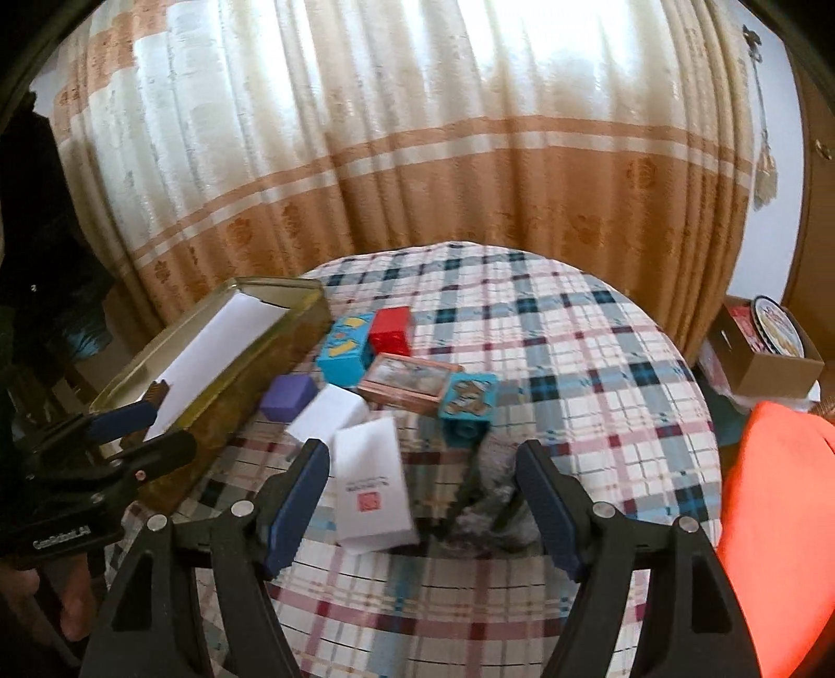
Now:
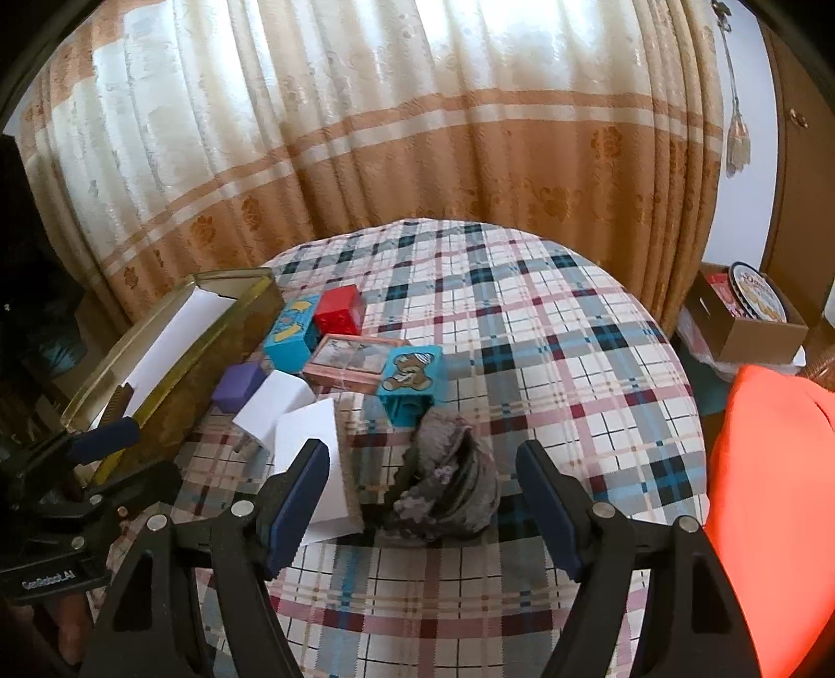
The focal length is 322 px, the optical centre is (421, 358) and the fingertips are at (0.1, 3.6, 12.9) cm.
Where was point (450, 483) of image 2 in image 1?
[509, 502]
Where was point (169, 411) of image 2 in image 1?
[214, 415]
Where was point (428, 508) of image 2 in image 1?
[490, 523]
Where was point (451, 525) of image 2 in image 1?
[507, 538]
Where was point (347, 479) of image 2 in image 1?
[405, 494]
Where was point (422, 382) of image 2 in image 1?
[482, 408]
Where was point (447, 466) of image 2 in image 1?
[506, 486]
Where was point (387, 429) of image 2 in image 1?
[441, 448]
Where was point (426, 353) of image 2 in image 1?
[484, 381]
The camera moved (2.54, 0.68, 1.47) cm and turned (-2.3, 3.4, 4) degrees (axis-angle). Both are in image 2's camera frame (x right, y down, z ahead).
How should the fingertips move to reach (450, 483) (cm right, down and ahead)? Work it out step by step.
In image 1: (509, 502)
Lens distortion: too large to triangulate
Depth by eye ≈ 12.7 cm
Right of the camera ≈ 1.2 cm
Down from the camera ≈ 5.2 cm
From the fingertips = (right, down, depth) - fingertips = (1.2, 5.2, 12.7) - (0.1, 3.6, 12.9) = (1.1, 1.6, -0.2) cm
Between the fingers? maybe
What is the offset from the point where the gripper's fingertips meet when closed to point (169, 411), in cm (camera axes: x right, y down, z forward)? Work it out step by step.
In image 1: (214, 415)
Lens distortion: too large to triangulate
Depth by eye ≈ 20.0 cm
Right of the camera ≈ -20.5 cm
Down from the camera ≈ 4.3 cm
From the fingertips = (right, down, depth) - fingertips = (-20.5, 4.3, 20.0) - (0.1, 3.6, 12.9) = (-20.6, 0.7, 7.1) cm
Between the fingers? no
